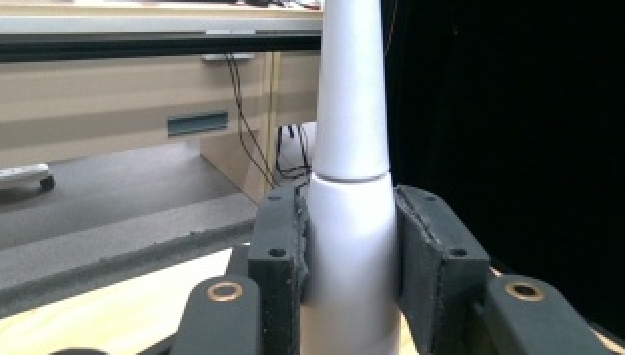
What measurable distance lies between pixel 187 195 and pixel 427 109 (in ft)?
3.176

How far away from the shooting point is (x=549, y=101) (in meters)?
0.880

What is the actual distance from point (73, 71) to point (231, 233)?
2.235ft

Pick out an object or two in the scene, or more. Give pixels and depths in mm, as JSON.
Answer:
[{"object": "white handle", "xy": [349, 259], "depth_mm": 91}]

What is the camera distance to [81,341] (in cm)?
33.7

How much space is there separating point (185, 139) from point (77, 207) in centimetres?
49.7

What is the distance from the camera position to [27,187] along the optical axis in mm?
1591

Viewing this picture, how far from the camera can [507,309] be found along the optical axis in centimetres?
6.5

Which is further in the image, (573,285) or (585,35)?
(573,285)

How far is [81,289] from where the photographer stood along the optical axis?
3.819ft

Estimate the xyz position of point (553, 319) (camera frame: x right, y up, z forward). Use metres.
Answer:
(0.035, -0.021, 0.062)

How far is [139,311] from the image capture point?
0.374 meters

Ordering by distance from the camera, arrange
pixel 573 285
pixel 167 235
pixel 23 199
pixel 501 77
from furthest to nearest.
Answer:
pixel 23 199 > pixel 167 235 > pixel 501 77 > pixel 573 285

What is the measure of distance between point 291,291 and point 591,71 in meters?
0.910

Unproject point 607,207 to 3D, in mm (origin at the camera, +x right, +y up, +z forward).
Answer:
(540, -56, 800)

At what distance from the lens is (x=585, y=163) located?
82.8 centimetres

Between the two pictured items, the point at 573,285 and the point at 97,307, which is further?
the point at 573,285

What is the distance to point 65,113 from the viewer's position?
1.151 m
